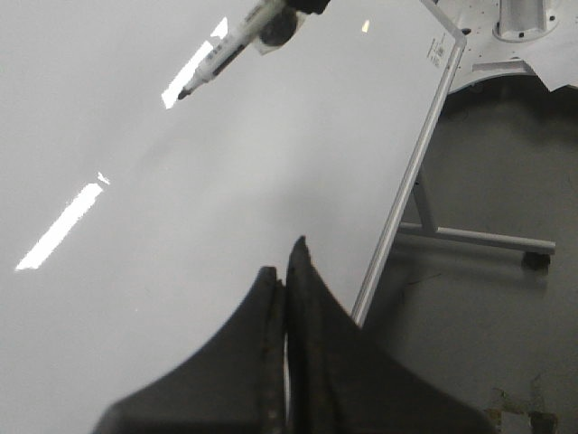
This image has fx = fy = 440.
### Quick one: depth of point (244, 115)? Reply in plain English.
Point (244, 115) appears at a camera distance of 45.1 cm.

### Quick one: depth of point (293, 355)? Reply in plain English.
Point (293, 355) appears at a camera distance of 10.4 cm.

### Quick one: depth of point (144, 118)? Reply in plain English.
Point (144, 118) appears at a camera distance of 40.0 cm.

